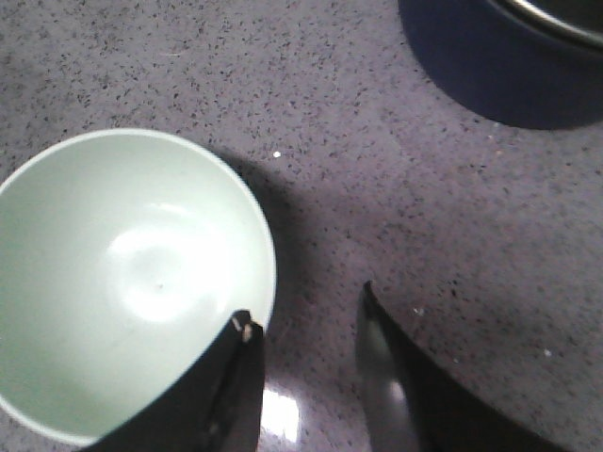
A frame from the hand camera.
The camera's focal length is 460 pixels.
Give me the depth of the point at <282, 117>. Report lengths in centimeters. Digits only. 26.3
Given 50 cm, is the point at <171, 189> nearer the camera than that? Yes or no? Yes
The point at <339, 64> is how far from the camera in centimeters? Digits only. 26.8
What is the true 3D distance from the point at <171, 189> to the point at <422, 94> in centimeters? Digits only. 14.7
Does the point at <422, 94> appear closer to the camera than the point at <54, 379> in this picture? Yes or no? No
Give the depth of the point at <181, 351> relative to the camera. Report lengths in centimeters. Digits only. 23.2
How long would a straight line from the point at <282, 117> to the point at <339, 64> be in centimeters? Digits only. 4.6
